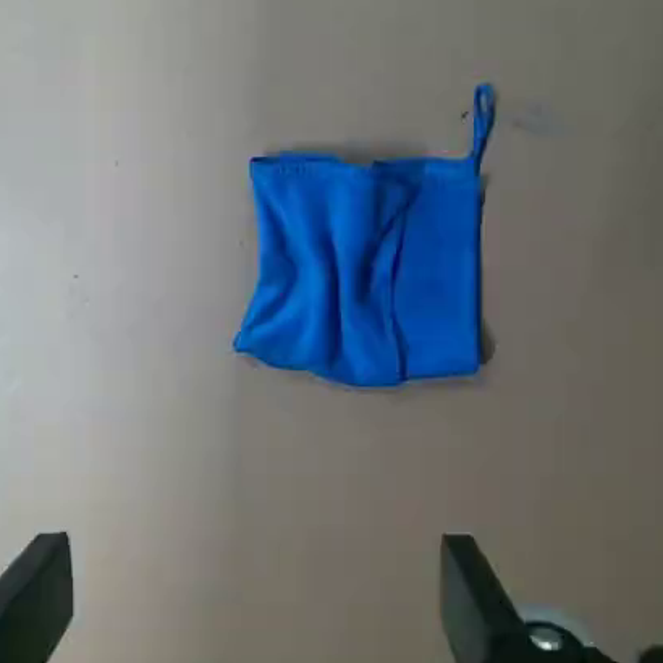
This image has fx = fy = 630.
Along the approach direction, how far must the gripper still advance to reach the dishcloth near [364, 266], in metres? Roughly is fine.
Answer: I'd say 0.25 m.
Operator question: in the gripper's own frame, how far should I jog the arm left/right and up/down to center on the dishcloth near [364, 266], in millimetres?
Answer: Move the gripper 52 mm right and 61 mm up.
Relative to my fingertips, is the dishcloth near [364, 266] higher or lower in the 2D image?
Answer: In the 2D image, the dishcloth near [364, 266] appears higher than the fingertips.
